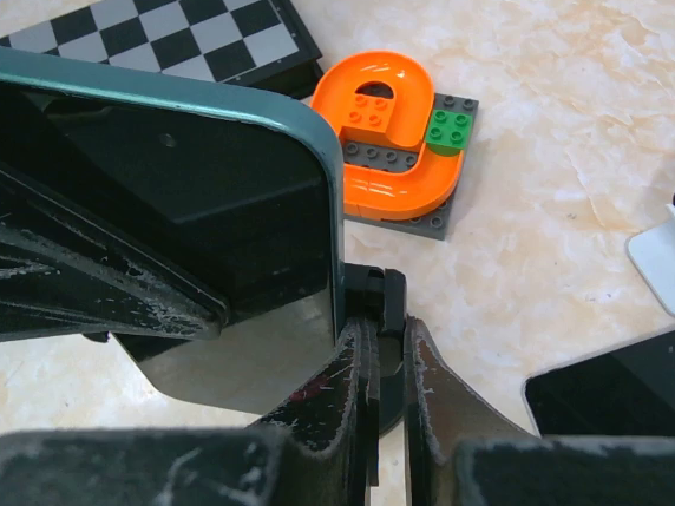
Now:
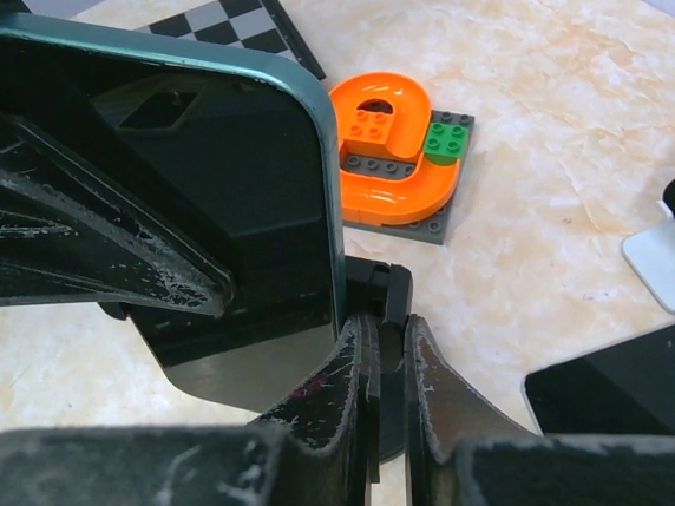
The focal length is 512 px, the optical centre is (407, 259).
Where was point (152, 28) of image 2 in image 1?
out of view
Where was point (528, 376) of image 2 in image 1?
[528, 380]
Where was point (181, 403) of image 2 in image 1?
[178, 404]
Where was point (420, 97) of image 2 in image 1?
[422, 80]
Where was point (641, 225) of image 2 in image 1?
[647, 223]
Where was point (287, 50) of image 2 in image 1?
[280, 23]
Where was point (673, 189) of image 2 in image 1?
out of view
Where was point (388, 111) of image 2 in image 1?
[389, 96]
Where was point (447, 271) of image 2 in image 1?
[449, 269]
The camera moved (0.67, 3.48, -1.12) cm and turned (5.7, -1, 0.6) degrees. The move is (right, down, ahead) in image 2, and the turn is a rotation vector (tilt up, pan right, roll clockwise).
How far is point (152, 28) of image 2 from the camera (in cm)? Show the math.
Same point in image 1: out of view, so can't triangulate
Estimated depth ≈ 48.3 cm
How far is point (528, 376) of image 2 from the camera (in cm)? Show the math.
Same point in image 1: (528, 380)
Lens distortion: small
Corrected for the turn = (528, 380) rotated by (-5.7, 1, -0.6) degrees = (543, 435)
Shift in y = 435 − 376 = 59 px
Pixels from centre = 435 − 259 = 176 px
Depth = (focal length × move down − pixels from centre × move ahead) / shift = (512 × 3.48 − 176 × (-1.12)) / 59 = (1781.76 − (-197.12)) / 59 = 1978.88 / 59 = 33.5 cm
